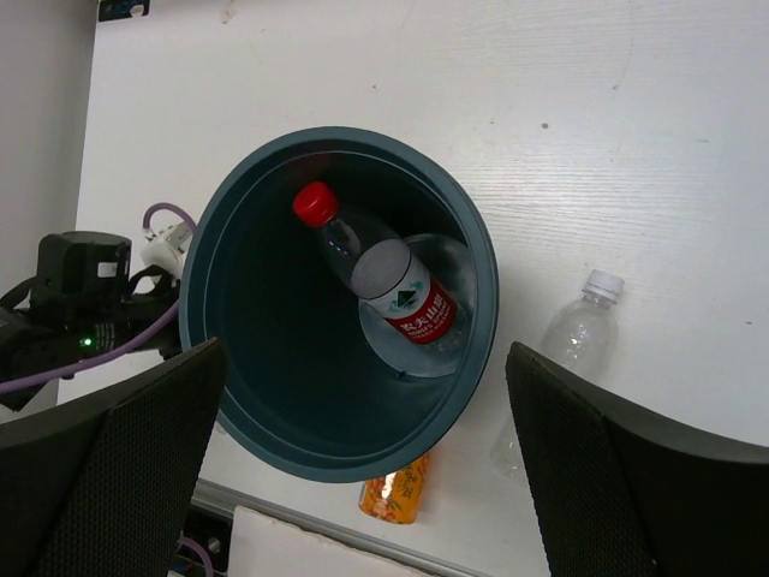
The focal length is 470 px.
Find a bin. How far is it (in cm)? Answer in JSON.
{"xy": [264, 349], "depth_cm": 39.9}
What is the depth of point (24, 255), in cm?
74.1
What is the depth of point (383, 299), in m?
0.407
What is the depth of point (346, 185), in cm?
36.3
